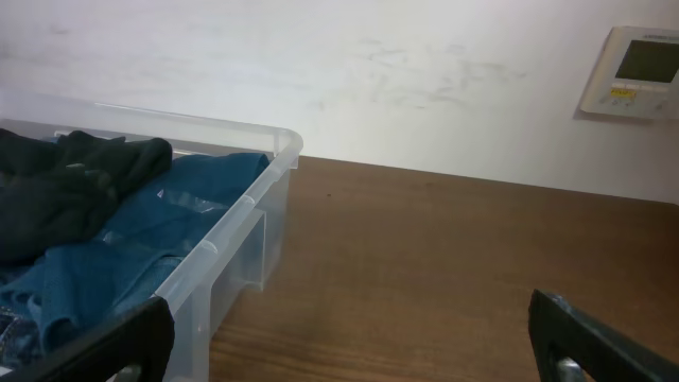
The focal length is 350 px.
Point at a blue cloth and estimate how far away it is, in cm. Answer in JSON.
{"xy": [92, 277], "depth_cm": 20.4}
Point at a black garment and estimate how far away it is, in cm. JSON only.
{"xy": [67, 179], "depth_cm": 24.7}
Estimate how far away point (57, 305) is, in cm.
17.6
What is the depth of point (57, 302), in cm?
17.7
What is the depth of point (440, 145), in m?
0.614
